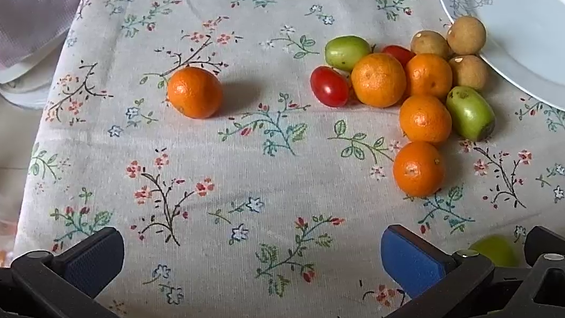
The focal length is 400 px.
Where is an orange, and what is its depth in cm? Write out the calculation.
Location: (378, 77)
Edge pixels: (370, 54), (387, 106)
Size in pixels = sqrt((387 - 370)^2 + (106 - 54)^2) = 55 px
Physical size: about 3.4 cm
Distance from the camera = focal length * physical size / size in pixels = 400 * 3.4 / 55 = 24.7 cm
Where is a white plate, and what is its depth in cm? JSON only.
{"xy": [551, 41], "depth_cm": 26.6}
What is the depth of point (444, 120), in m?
0.208
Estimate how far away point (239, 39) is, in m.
0.286
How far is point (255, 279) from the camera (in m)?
0.194
